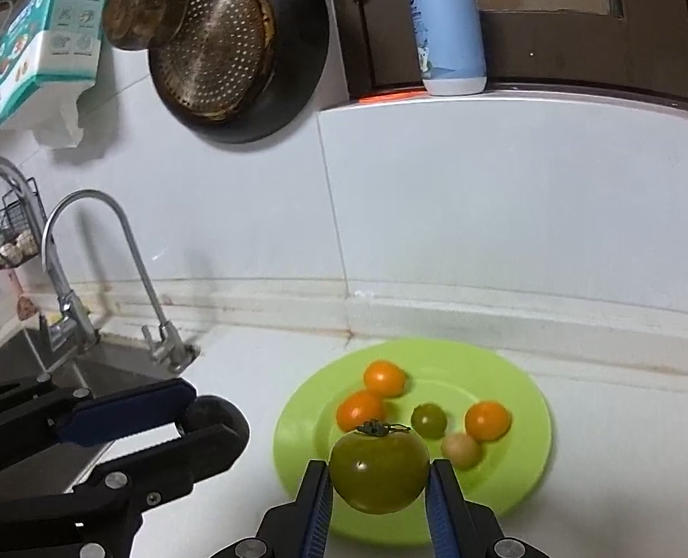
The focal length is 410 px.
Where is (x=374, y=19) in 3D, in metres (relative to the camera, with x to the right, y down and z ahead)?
(0.025, -0.276, 0.368)

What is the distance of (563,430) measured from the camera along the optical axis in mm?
277

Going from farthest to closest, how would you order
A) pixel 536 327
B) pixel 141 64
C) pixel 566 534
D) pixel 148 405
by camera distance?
pixel 141 64 > pixel 536 327 > pixel 566 534 > pixel 148 405

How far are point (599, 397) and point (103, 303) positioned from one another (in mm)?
784

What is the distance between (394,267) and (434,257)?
0.145 ft

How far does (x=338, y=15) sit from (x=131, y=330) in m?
0.54

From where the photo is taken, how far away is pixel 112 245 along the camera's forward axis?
2.011ft

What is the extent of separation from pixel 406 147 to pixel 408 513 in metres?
0.30

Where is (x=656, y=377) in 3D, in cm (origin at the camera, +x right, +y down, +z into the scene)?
(30.0, 8.0, 30.3)

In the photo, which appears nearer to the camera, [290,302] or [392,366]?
[392,366]

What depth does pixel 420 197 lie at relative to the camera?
372mm

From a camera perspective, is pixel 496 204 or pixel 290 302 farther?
pixel 290 302

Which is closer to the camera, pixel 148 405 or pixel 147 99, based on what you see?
pixel 148 405

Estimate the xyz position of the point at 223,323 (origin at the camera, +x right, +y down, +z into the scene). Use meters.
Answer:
(-0.165, 0.057, 0.547)

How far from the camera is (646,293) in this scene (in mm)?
306

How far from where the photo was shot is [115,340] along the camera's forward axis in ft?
1.98

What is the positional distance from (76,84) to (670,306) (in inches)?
27.94

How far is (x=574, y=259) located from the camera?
0.33 meters

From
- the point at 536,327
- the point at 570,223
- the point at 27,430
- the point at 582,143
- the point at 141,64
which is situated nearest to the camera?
the point at 27,430

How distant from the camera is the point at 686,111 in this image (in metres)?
0.25

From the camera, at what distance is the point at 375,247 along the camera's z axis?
41.7 centimetres

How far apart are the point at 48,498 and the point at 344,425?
244 mm

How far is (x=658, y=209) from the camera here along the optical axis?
272 millimetres
